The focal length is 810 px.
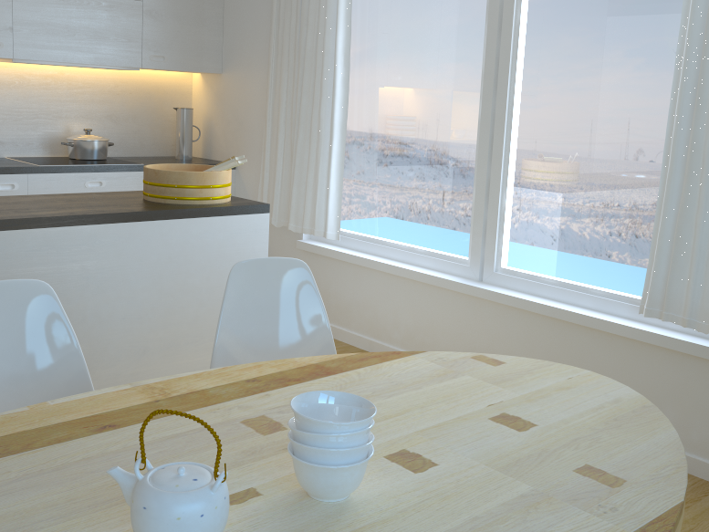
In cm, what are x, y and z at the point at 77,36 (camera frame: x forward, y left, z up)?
(479, 166, 138)

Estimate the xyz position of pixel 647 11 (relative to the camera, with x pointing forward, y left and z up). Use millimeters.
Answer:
(3299, -1218, 1058)

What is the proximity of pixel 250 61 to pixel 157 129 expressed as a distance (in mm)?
919

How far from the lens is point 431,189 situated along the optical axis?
169 inches

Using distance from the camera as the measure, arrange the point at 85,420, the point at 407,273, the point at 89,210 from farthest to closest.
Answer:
the point at 407,273 → the point at 89,210 → the point at 85,420

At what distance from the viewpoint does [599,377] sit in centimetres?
213

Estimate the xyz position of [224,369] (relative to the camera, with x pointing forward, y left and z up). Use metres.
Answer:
(2.05, 0.33, -0.26)

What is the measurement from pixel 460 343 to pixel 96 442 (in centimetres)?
274

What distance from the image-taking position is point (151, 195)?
11.1ft

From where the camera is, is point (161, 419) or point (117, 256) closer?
point (161, 419)

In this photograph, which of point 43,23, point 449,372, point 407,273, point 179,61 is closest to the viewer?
point 449,372

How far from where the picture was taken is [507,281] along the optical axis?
3.94 m

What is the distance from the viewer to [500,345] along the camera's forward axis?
3941 millimetres

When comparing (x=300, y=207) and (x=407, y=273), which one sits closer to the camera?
(x=407, y=273)

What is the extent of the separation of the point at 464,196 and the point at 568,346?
946 mm

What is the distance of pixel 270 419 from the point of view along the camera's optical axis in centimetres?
175

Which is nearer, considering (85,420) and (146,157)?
(85,420)

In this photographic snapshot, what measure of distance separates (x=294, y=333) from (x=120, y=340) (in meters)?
0.88

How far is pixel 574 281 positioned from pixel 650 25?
116 cm

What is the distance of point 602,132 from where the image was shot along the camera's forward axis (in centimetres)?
351

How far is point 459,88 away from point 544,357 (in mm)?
1412

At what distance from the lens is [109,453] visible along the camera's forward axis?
1.55 meters

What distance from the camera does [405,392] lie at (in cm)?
195
